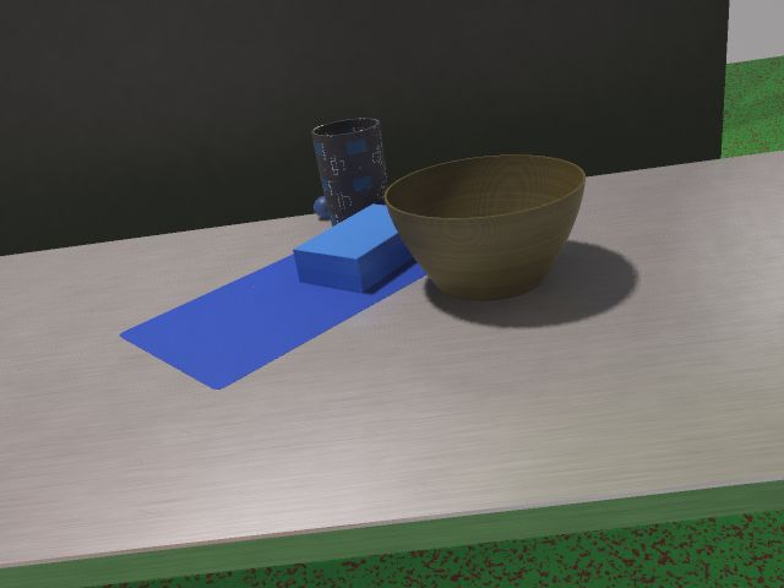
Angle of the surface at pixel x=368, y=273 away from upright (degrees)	0°
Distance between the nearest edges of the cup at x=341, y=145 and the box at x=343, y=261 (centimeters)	1.7 centimetres
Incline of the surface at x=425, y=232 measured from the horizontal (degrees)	77°
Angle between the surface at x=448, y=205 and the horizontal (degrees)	68°
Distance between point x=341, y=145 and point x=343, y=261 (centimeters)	20.5 centimetres
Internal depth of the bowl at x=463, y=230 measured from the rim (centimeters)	10.1 centimetres
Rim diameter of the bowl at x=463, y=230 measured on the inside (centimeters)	20.6 centimetres
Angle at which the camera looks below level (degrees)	25°
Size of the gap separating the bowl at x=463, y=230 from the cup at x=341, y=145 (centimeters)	13.5 centimetres
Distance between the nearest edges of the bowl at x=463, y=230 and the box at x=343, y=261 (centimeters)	2.9 centimetres
